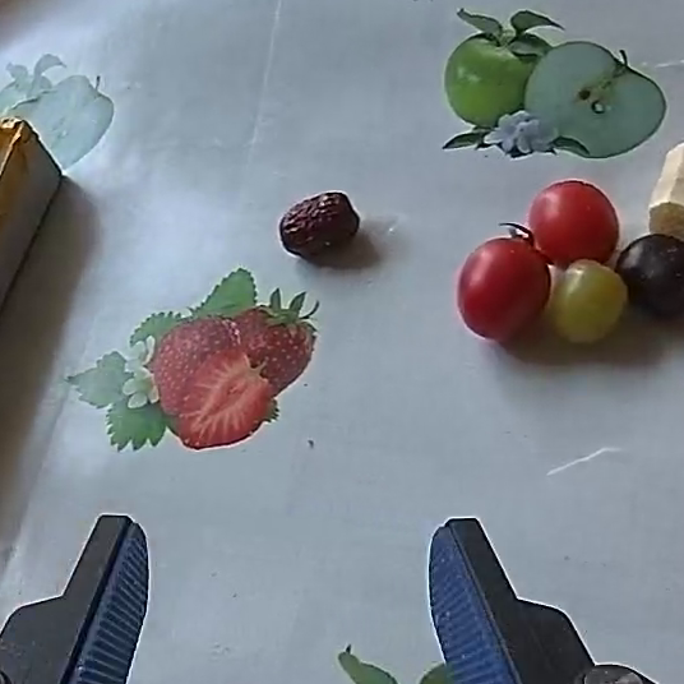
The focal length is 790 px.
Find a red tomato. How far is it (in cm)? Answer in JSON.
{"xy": [504, 282], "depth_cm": 23.5}
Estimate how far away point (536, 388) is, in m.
0.234
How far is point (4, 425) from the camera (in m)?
0.296
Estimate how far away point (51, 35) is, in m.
0.414
